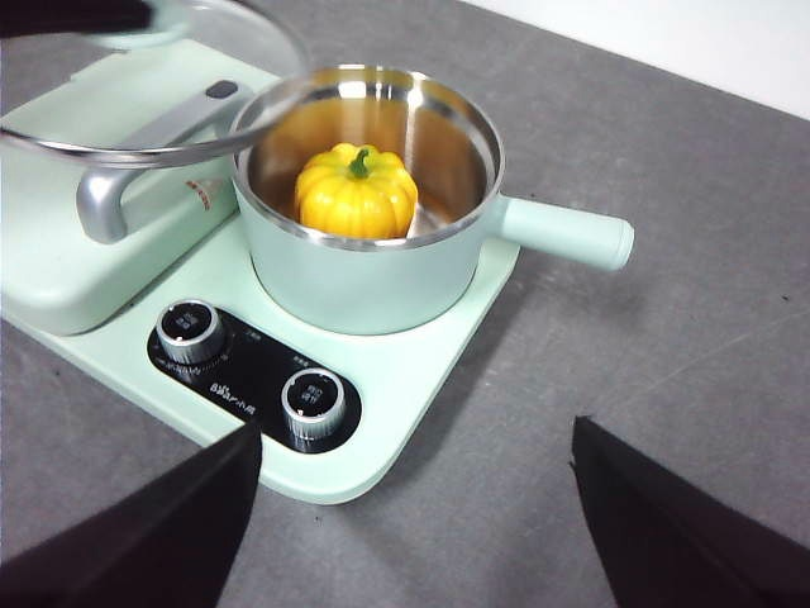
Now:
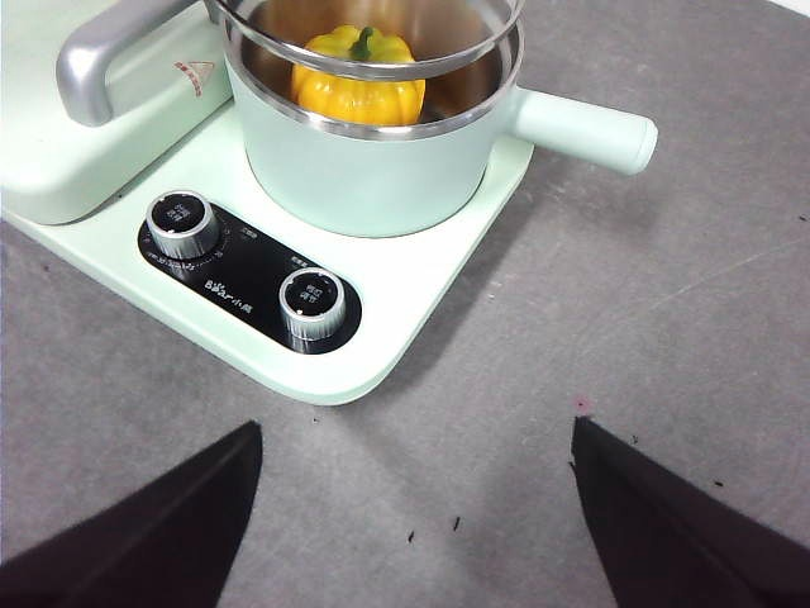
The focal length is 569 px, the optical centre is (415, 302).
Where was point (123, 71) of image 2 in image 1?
[138, 192]
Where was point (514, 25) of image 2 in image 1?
[495, 141]
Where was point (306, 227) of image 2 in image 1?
[308, 327]
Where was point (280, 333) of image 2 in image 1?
[282, 434]
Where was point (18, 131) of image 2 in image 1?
[38, 249]
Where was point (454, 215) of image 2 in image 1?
[448, 310]
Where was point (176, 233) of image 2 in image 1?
[184, 341]
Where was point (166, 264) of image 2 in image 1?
[174, 369]
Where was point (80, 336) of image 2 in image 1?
[88, 440]
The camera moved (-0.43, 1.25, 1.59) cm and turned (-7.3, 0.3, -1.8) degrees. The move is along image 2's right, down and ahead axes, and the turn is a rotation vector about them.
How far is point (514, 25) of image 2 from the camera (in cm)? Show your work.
Same point in image 1: (495, 141)
Lens distortion: small
Corrected for the turn = (495, 141) rotated by (7.3, -0.3, 1.8) degrees = (502, 62)
Parallax in y = 62 - 25 = 37 px
Pixels from centre = 62 - 302 = -240 px
Depth = (focal length * move down - pixels from centre * move ahead) / parallax = (569 * 1.25 - (-240) * 1.59) / 37 = (711.25 - (-381.6)) / 37 = 1092.85 / 37 = 29.5 cm
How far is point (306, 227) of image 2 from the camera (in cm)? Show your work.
Same point in image 1: (308, 327)
Lens distortion: small
Corrected for the turn = (308, 327) rotated by (7.3, -0.3, 1.8) degrees = (305, 251)
Parallax in y = 251 - 227 = 24 px
Pixels from centre = 251 - 302 = -51 px
Depth = (focal length * move down - pixels from centre * move ahead) / parallax = (569 * 1.25 - (-51) * 1.59) / 24 = (711.25 - (-81.09)) / 24 = 792.34 / 24 = 33.0 cm
